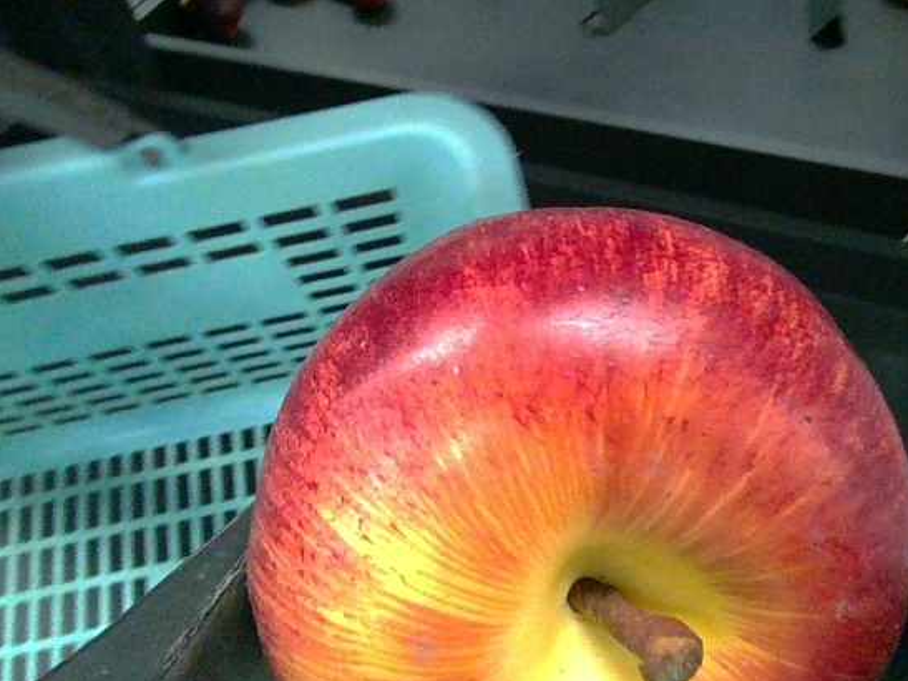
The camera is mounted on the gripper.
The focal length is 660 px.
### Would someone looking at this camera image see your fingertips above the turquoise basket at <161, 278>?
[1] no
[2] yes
1

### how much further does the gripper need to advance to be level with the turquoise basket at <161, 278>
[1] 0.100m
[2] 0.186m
2

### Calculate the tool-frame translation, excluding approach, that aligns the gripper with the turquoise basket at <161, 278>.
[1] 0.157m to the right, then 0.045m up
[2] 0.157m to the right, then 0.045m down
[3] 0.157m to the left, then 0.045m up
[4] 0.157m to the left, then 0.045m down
4

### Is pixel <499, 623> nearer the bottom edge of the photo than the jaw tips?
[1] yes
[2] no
1

